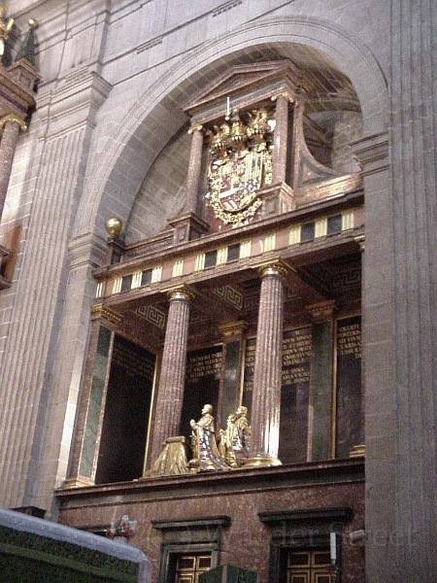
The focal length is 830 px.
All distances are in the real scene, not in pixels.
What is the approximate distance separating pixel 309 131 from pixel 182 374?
5964 mm

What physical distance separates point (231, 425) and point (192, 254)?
3529mm

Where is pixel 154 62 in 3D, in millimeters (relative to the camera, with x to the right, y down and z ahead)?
(-1456, -5234, 19109)

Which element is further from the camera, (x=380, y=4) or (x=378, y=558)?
(x=380, y=4)

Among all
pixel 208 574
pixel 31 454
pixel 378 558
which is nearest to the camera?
pixel 208 574

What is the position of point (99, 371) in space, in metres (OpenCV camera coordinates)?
(-2.41, 1.62, 16.92)

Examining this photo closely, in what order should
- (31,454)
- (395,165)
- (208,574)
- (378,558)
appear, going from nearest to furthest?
(208,574)
(378,558)
(395,165)
(31,454)

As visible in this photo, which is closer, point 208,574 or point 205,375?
point 208,574

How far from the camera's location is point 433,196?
1266 cm

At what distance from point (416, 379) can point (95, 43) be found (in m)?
12.9

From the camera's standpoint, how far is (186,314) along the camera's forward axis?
16.2 m

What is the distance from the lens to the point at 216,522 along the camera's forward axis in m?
13.1

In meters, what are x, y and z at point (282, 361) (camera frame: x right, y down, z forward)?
(1.21, 1.34, 15.93)

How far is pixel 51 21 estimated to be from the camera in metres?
21.9

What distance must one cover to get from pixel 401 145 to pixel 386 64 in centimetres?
211

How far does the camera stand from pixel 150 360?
18609 millimetres

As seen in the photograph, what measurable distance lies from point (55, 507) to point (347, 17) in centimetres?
1071

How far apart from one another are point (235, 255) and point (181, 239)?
1623 mm

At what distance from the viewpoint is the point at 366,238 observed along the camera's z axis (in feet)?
44.2

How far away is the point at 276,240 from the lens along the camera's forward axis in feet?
49.9

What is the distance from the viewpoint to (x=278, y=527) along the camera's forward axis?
12.5 m

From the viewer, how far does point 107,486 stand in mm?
14828

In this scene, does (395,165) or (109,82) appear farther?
(109,82)
